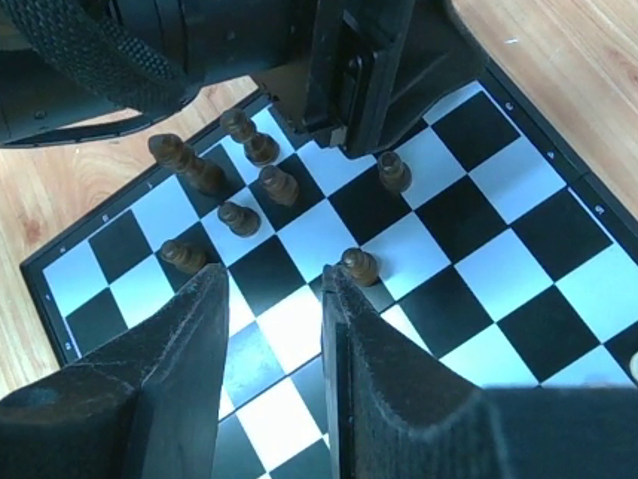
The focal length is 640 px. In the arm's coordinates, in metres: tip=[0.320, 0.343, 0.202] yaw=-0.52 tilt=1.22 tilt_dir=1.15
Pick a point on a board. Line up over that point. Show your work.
Board: pixel (530, 286)
Spot straight below the gripper: (383, 360)
Offset right in the picture ≈ 0.070 m
Offset up in the picture ≈ 0.029 m
Picture right, in the arm's axes = (cos(yaw), sin(yaw)) = (cos(-0.52), sin(-0.52)) = (0.868, -0.497)
Picture up, in the arm's axes = (-sin(yaw), cos(yaw)) = (0.497, 0.868)
Move = offset right * picture right + offset up * picture up = 0.070 * (0.868, -0.497) + 0.029 * (0.497, 0.868) = (0.075, -0.010) m
Target = tip + move = (0.320, 0.343) + (0.075, -0.010) = (0.395, 0.333) m
Length of the move = sqrt(0.075^2 + (-0.010)^2) = 0.076 m
Lined up already (within 0.02 m)? 0.076 >= 0.02, so no
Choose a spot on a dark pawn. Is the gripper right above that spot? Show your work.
Dark pawn: pixel (259, 143)
Spot straight below the gripper: (383, 360)
Offset right in the picture ≈ -0.054 m
Offset up in the picture ≈ 0.107 m
Picture right, in the arm's axes = (cos(yaw), sin(yaw)) = (cos(-0.52), sin(-0.52)) = (0.868, -0.497)
Picture up, in the arm's axes = (-sin(yaw), cos(yaw)) = (0.497, 0.868)
Move = offset right * picture right + offset up * picture up = -0.054 * (0.868, -0.497) + 0.107 * (0.497, 0.868) = (0.006, 0.120) m
Target = tip + move = (0.320, 0.343) + (0.006, 0.120) = (0.326, 0.463) m
Length of the move = sqrt(0.006^2 + 0.120^2) = 0.120 m
Lined up (within 0.02 m)? 0.120 >= 0.02, so no
